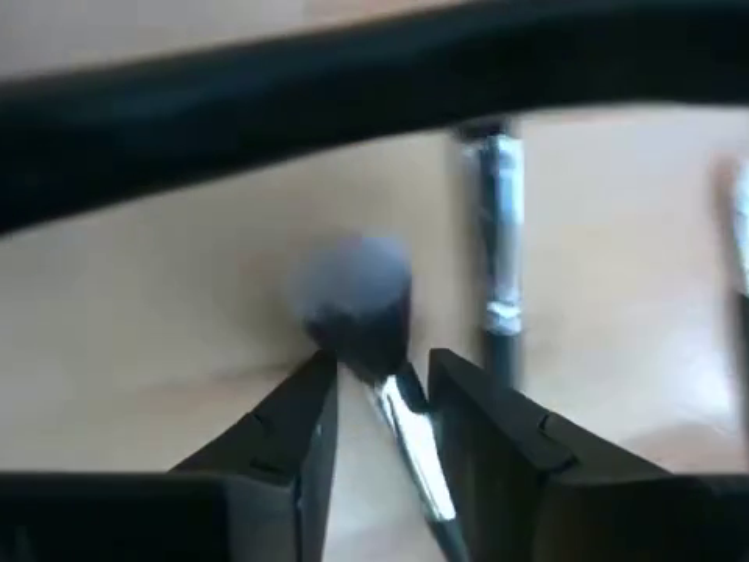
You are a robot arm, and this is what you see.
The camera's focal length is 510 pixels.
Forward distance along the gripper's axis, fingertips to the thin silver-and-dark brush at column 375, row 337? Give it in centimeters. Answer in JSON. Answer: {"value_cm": 1.3}
